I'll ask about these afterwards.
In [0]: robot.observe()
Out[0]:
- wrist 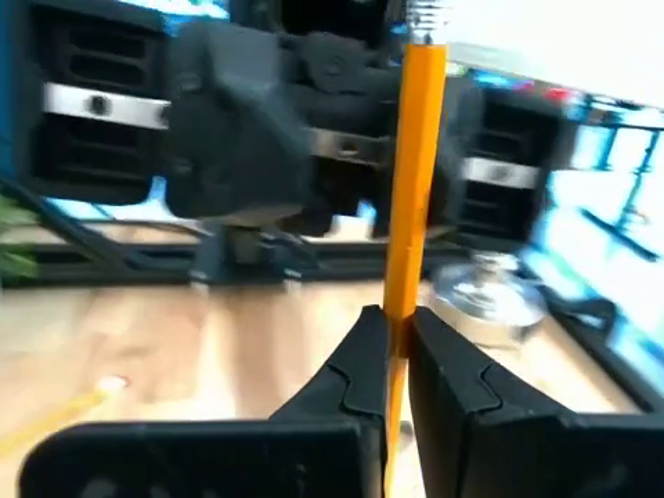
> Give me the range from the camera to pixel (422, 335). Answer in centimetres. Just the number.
9
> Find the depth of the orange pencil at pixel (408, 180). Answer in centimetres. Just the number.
9
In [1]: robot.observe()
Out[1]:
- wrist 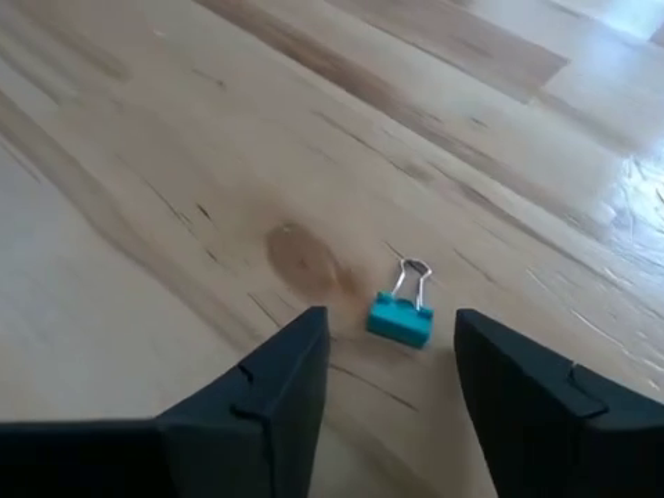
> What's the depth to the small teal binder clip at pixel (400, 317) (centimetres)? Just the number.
11
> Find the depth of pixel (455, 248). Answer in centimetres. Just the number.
13
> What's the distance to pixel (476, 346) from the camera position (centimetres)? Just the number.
9
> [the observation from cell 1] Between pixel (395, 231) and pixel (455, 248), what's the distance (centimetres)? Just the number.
2
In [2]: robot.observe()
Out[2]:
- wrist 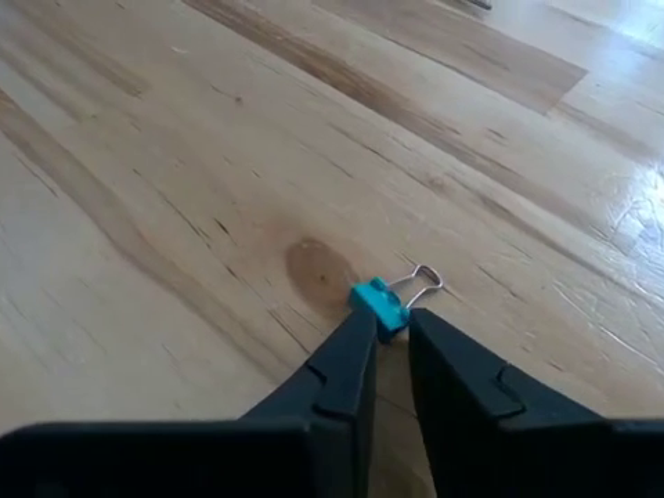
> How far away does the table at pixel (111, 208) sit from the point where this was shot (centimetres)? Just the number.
14
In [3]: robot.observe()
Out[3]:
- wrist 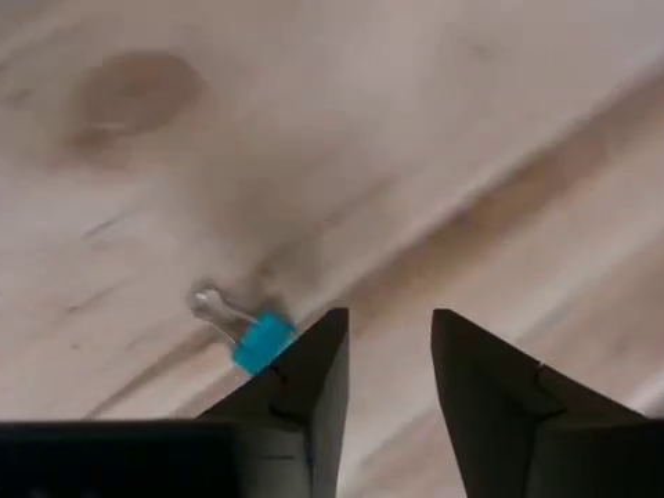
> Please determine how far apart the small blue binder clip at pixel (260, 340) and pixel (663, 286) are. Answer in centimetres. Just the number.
12
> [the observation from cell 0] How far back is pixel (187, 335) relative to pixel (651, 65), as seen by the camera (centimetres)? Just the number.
17
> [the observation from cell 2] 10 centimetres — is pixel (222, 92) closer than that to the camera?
No.
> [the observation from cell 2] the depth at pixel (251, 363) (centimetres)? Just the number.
11
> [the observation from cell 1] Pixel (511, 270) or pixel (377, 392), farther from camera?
pixel (511, 270)
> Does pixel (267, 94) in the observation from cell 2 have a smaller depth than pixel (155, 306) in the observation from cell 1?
No.
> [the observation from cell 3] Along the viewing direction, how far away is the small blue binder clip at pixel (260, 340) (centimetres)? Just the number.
11
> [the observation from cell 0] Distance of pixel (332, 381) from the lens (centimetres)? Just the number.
7
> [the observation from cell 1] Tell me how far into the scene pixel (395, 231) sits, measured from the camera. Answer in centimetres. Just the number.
13
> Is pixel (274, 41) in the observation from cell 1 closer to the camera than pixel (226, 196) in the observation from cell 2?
No.
